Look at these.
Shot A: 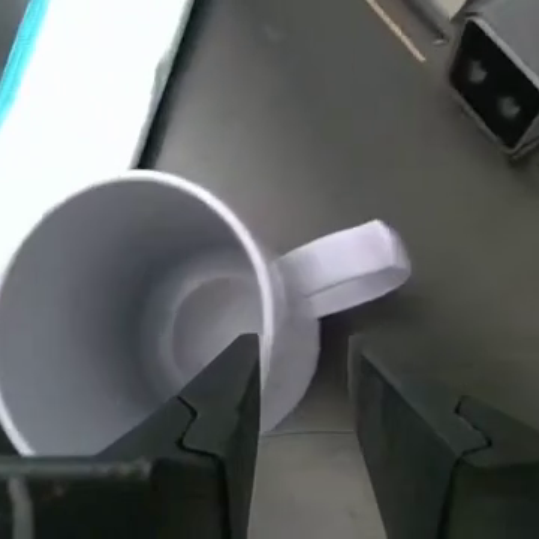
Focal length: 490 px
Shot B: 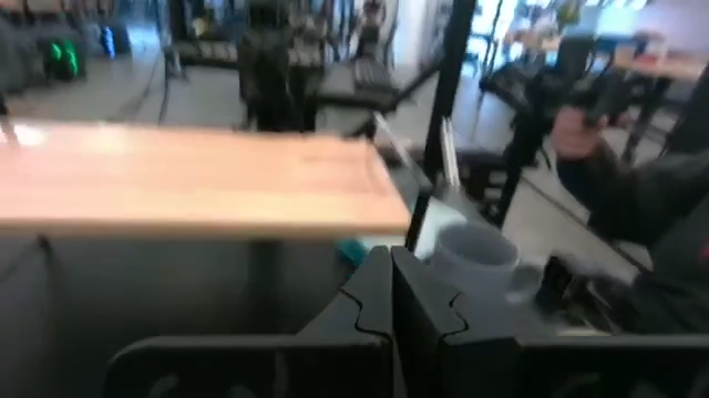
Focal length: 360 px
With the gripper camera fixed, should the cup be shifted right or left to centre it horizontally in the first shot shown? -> Right.
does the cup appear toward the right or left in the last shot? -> Right.
